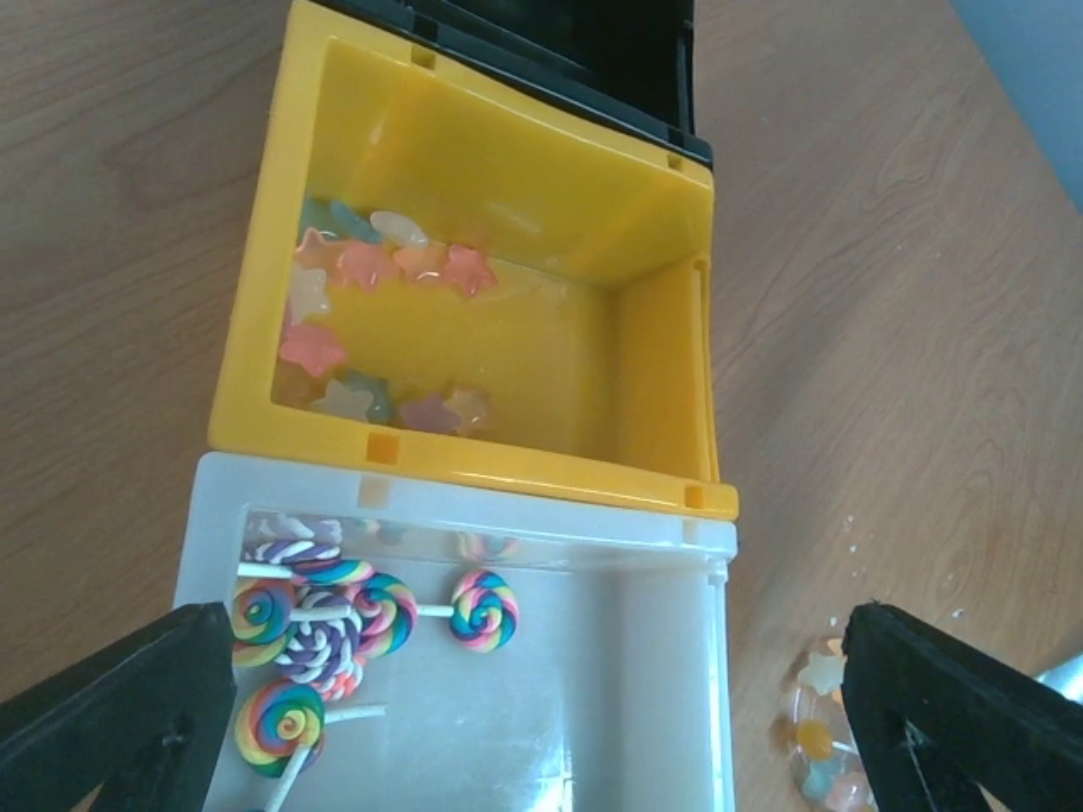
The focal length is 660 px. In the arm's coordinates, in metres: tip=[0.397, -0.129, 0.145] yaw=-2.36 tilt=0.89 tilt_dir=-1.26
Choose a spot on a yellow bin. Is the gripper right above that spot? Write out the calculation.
Yellow bin: pixel (588, 345)
Going straight down, the gripper lands at: (349, 640)
Offset right in the image ≈ 0.093 m
Offset up in the image ≈ 0.118 m
Image right, in the arm's axes = (cos(yaw), sin(yaw)) = (cos(-2.36), sin(-2.36)) = (-0.710, -0.704)
Image up, in the arm's axes = (-sin(yaw), cos(yaw)) = (0.704, -0.710)
Move = offset right * image right + offset up * image up = 0.093 * (-0.710, -0.704) + 0.118 * (0.704, -0.710) = (0.017, -0.149) m
New position = tip + move = (0.397, -0.129) + (0.017, -0.149) = (0.414, -0.278) m
Distance to move = sqrt(0.017^2 + (-0.149)^2) = 0.150 m
Lined up (within 0.02 m)? 0.150 >= 0.02, so no
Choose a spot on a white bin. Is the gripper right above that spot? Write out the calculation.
White bin: pixel (599, 711)
Going straight down, the gripper lands at: (349, 640)
Offset right in the image ≈ 0.096 m
Offset up in the image ≈ -0.025 m
Image right, in the arm's axes = (cos(yaw), sin(yaw)) = (cos(-2.36), sin(-2.36)) = (-0.710, -0.704)
Image up, in the arm's axes = (-sin(yaw), cos(yaw)) = (0.704, -0.710)
Move = offset right * image right + offset up * image up = 0.096 * (-0.710, -0.704) + (-0.025) * (0.704, -0.710) = (-0.086, -0.050) m
New position = tip + move = (0.397, -0.129) + (-0.086, -0.050) = (0.311, -0.179) m
Distance to move = sqrt((-0.086)^2 + (-0.050)^2) = 0.099 m
Lined up (within 0.02 m)? 0.099 >= 0.02, so no
